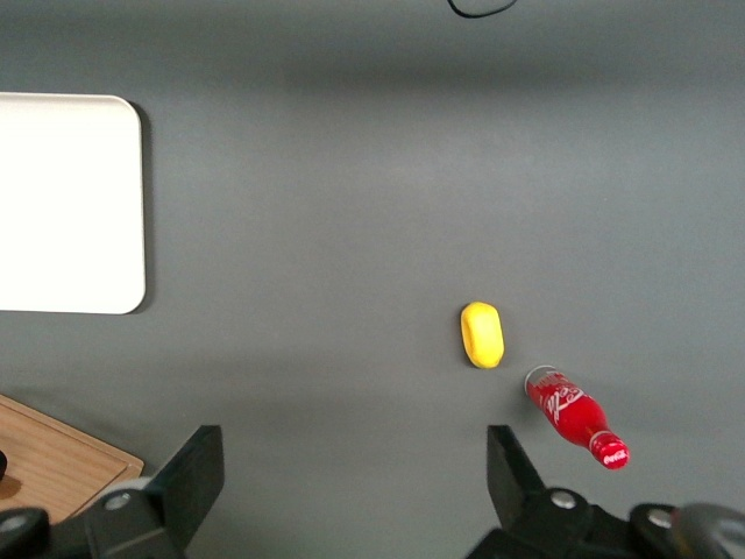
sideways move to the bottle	right 0.206 m
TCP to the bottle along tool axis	0.277 m
